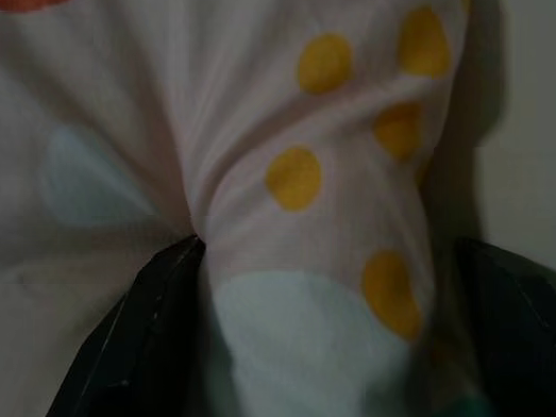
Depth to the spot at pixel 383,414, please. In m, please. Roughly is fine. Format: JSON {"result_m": 0.07}
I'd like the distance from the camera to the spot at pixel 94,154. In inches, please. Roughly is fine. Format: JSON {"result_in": 4}
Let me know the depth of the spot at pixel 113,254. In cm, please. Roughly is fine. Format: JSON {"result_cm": 9}
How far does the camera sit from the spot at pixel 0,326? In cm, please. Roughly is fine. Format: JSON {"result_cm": 9}
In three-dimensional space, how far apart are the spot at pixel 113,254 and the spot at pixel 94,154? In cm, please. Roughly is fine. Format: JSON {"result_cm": 2}
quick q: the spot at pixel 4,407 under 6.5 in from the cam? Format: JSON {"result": true}
